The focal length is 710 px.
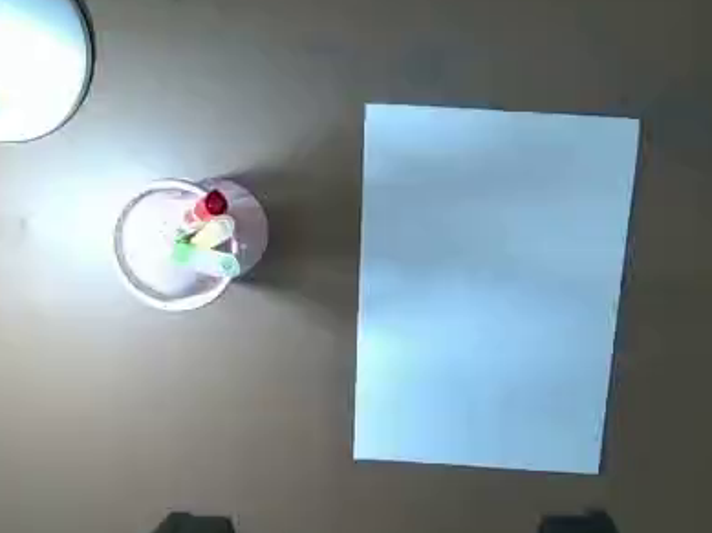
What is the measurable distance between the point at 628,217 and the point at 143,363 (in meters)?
0.418

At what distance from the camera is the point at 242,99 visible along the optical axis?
0.569 meters

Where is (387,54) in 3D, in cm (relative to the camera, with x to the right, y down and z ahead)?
(2.5, -16.1, 54.8)

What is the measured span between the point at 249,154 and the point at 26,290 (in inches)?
8.77

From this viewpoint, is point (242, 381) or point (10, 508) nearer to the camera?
point (242, 381)

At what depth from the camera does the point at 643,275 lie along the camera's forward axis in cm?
54.9

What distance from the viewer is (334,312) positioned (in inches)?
23.14

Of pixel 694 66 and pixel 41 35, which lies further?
pixel 41 35

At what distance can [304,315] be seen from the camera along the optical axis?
0.592 meters

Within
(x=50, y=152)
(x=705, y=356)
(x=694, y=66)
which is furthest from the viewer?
(x=50, y=152)

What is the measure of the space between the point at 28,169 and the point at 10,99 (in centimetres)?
5.9

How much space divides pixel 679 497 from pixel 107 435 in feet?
1.641

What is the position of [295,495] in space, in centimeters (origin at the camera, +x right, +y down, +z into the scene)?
(-5.2, 20.1, 62.1)

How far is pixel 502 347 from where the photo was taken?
0.574 meters

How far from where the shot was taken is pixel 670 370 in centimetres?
55.9

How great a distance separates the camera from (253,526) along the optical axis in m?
0.631

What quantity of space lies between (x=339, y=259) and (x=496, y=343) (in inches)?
5.75

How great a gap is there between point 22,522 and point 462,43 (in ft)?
1.851

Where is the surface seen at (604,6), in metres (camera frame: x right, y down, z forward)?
(0.186, -0.194, 0.520)

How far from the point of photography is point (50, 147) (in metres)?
0.596

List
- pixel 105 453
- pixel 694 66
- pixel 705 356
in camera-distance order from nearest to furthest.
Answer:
pixel 694 66 → pixel 705 356 → pixel 105 453

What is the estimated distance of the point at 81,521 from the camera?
25.63 inches
